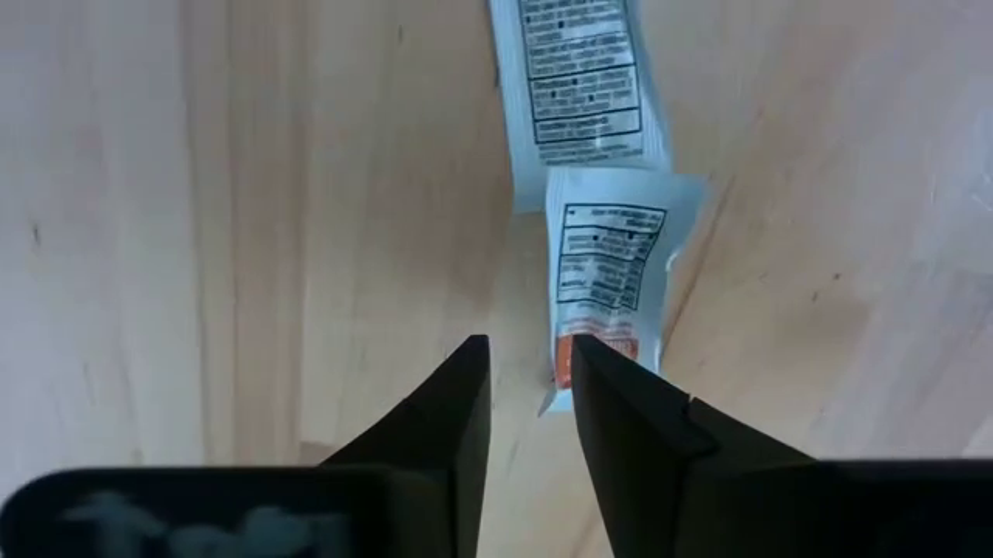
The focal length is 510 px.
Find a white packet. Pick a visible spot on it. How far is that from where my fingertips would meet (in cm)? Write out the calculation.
Where the fingertips would meet: pixel (543, 364), depth ≈ 10.9 cm
White packet: pixel (584, 117), depth ≈ 9.9 cm
Ahead = object depth − fingertip depth = 9.9 − 10.9 = -1.0 cm
Right of the fingertips ≈ 0.7 cm
Down from the fingertips ≈ -5.0 cm
Straight-line distance = √(ahead² + right² + down²) = √((-1.0)² + 0.7² + (-5.0)²) = 5.1 cm
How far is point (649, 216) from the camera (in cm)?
10.5
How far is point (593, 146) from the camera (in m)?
0.101
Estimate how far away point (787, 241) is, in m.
0.115
